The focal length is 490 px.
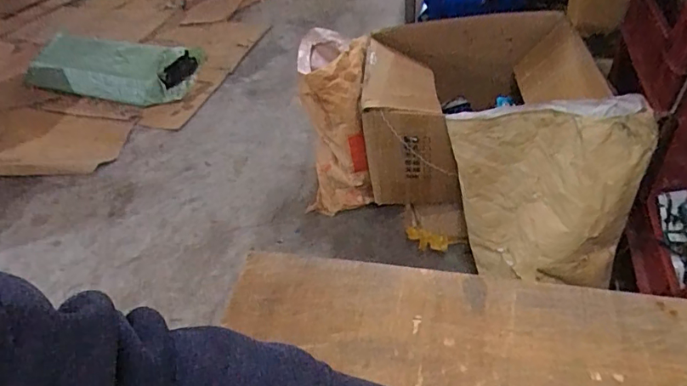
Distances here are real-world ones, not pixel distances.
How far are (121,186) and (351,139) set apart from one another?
0.986 metres

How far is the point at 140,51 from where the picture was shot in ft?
7.588

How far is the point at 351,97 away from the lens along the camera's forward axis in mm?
1410

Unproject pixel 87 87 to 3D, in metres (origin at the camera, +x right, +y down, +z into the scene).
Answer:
(-1.216, -0.498, 2.343)

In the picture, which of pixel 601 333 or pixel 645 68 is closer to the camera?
pixel 601 333

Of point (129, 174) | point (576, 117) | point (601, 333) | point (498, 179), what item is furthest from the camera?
point (129, 174)

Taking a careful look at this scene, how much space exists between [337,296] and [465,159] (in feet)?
2.155

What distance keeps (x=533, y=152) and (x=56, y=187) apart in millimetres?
1787

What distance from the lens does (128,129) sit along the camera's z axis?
208.9 centimetres

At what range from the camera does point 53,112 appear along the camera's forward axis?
2234 mm

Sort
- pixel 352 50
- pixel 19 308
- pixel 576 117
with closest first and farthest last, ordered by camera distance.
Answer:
1. pixel 19 308
2. pixel 576 117
3. pixel 352 50

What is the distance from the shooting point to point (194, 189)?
189.0 cm

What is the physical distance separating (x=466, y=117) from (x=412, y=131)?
140mm

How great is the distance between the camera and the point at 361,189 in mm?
1643

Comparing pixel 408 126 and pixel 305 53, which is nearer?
pixel 408 126

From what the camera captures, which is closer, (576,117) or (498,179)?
(576,117)

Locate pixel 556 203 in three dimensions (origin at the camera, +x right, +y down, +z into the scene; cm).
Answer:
(48.9, 2.4, 113.3)

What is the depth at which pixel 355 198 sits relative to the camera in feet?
5.542

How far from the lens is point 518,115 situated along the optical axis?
111.6cm

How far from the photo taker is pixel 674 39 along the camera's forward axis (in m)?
0.954

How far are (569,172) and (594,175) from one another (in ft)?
0.211

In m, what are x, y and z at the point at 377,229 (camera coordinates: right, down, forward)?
(0.118, 0.127, 1.695)

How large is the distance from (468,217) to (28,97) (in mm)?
2160
